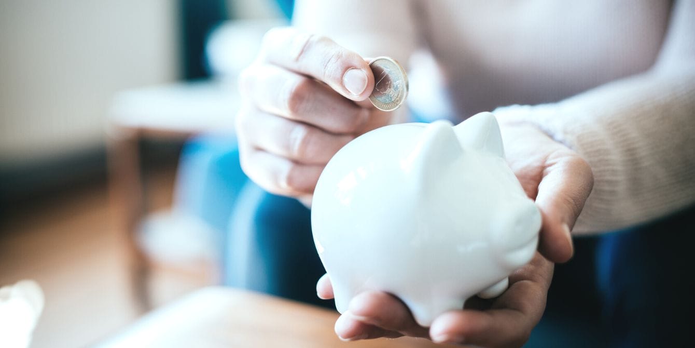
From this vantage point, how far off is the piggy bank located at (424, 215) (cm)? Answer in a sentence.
The piggy bank located at (424, 215) sits 30.6 centimetres from the camera.
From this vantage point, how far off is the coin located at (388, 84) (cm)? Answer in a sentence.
The coin located at (388, 84) sits 35.3 centimetres from the camera.
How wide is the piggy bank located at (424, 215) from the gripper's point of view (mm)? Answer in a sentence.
The physical width of the piggy bank located at (424, 215) comes out to 90 millimetres.
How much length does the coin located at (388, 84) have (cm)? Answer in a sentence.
The physical length of the coin located at (388, 84) comes to roughly 2.4 centimetres.
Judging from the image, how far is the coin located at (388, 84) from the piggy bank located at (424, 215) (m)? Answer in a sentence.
The vector from the coin located at (388, 84) to the piggy bank located at (424, 215) has a length of 0.075 metres.
